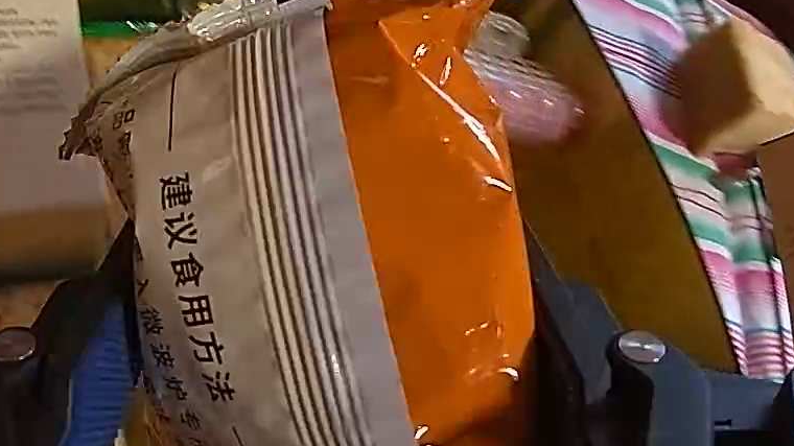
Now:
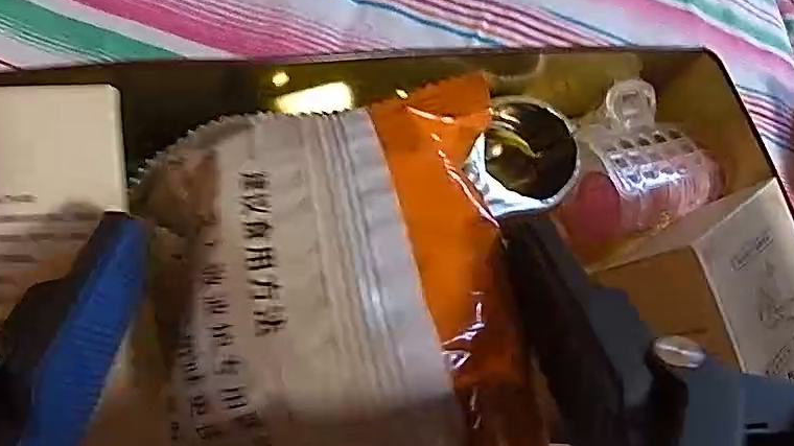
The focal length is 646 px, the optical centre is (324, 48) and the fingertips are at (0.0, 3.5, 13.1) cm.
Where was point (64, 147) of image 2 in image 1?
out of view
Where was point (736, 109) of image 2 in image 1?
[590, 45]
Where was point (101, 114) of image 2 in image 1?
out of view
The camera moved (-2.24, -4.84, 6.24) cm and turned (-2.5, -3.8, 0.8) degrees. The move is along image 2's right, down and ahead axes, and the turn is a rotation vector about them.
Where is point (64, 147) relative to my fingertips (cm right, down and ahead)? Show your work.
In image 1: out of view, so can't triangulate
Depth by eye ~ 13.3 cm
Right of the camera ~ -5.7 cm
Down from the camera ~ 2.2 cm
Offset = (right, down, depth) - fingertips = (-5.7, 2.2, 13.3) - (0.0, 3.5, 13.1) = (-5.7, -1.3, 0.2) cm
If I closed now, would that point be between the fingertips? no
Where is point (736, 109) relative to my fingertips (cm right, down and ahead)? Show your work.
In image 1: (590, 45)
Lens distortion: too large to triangulate
Depth by eye ~ 20.9 cm
Right of the camera ~ 15.7 cm
Down from the camera ~ 2.3 cm
Offset = (right, down, depth) - fingertips = (15.7, 2.3, 20.9) - (0.0, 3.5, 13.1) = (15.7, -1.2, 7.8) cm
If I closed now, would that point be between the fingertips? no
